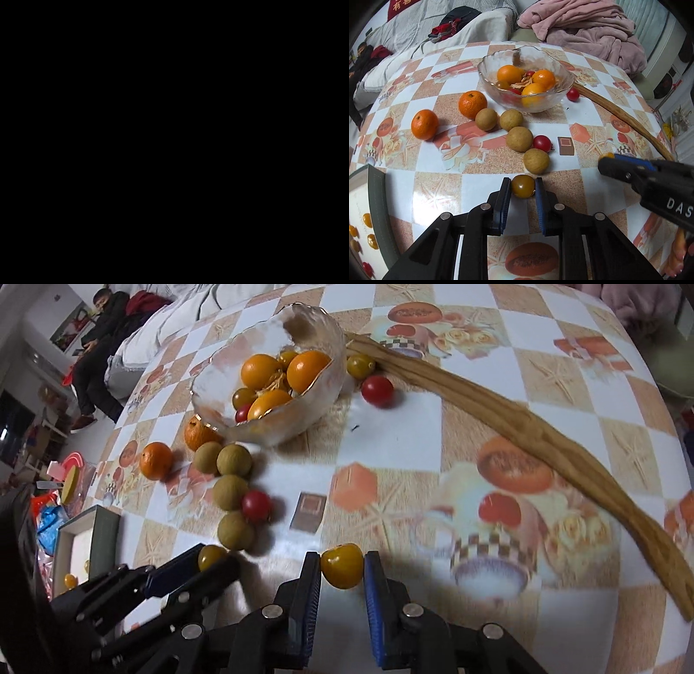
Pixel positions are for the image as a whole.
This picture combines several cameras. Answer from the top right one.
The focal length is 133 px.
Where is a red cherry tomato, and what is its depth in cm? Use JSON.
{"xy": [542, 143], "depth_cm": 13.5}
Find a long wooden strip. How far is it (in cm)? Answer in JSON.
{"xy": [618, 114], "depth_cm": 18.9}
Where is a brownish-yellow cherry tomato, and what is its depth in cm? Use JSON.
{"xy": [522, 186], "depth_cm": 10.9}
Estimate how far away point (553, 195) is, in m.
0.09
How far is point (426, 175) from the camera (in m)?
0.12
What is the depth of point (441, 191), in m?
0.12
